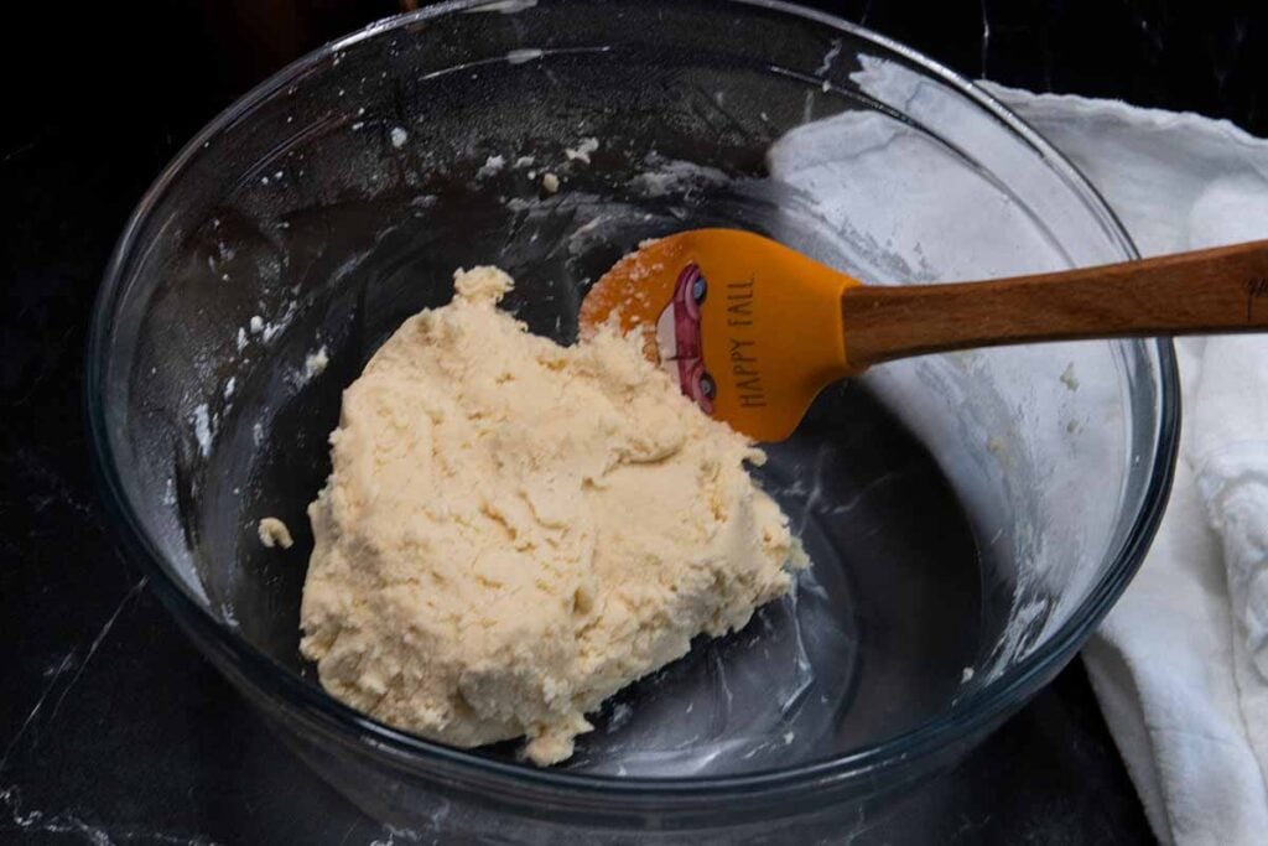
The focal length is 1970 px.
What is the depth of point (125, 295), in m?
0.44
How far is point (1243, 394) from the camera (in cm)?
48.9
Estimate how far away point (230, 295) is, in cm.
47.7
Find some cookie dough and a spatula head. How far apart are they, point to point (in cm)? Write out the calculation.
Cookie dough: at (525, 530), depth ~ 45.5 cm
Spatula head: at (731, 323), depth ~ 48.5 cm
Offset in the image plane ~ 6.9 cm
Depth offset = 48.5 - 45.5 = 3.0 cm
Total distance = sqrt(offset in the image plane**2 + depth offset**2) = sqrt(6.9**2 + 3.0**2) = 7.5 cm
